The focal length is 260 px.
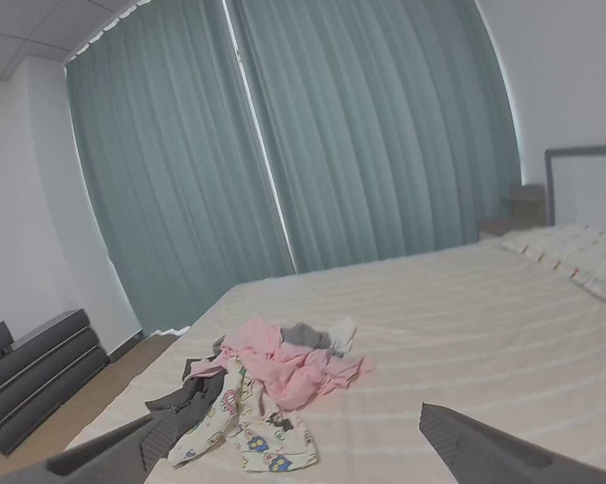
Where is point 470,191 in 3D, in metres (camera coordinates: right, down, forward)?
(1.081, -0.357, 1.529)

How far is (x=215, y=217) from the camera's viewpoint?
1.810 m

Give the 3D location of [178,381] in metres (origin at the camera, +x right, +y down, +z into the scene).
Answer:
(-0.392, 0.425, 0.680)

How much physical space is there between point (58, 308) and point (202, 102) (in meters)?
2.119

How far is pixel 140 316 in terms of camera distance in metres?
2.144

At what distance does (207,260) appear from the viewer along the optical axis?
1.894m

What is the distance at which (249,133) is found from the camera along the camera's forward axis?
1641 millimetres

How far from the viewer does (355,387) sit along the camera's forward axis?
20.22 inches

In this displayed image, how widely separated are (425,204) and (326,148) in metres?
0.705

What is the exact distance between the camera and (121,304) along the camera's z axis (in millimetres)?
2036

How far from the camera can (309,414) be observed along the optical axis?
0.461m

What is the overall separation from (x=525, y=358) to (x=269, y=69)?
1882mm

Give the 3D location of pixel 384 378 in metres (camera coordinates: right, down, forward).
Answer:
(0.189, 0.304, 0.523)

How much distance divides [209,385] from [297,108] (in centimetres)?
157.7

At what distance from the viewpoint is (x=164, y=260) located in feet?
6.434

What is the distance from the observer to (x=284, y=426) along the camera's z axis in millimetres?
428

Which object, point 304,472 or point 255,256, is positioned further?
point 255,256

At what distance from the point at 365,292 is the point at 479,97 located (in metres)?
1.479

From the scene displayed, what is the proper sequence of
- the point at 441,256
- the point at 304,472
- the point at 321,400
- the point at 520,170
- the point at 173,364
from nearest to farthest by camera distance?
the point at 304,472
the point at 321,400
the point at 173,364
the point at 441,256
the point at 520,170

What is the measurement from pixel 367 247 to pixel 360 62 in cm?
116.3

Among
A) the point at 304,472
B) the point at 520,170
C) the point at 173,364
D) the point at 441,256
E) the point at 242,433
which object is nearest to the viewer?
the point at 304,472

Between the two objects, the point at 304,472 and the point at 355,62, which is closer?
the point at 304,472

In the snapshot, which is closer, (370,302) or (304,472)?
(304,472)
